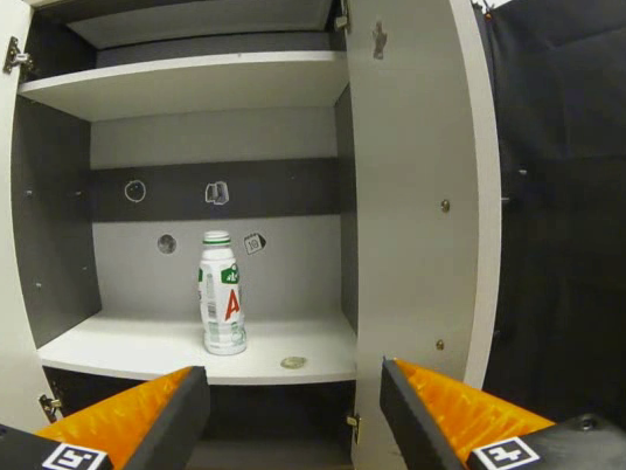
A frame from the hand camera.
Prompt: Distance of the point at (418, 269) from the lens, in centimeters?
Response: 27.0 centimeters

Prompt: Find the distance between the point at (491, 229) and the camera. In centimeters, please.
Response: 18.4 centimeters

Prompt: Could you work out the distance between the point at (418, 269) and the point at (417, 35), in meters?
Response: 0.191 meters

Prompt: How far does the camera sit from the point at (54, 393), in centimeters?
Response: 44.7 centimeters

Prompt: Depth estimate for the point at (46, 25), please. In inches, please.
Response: 16.0 inches

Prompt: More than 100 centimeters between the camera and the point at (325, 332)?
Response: No

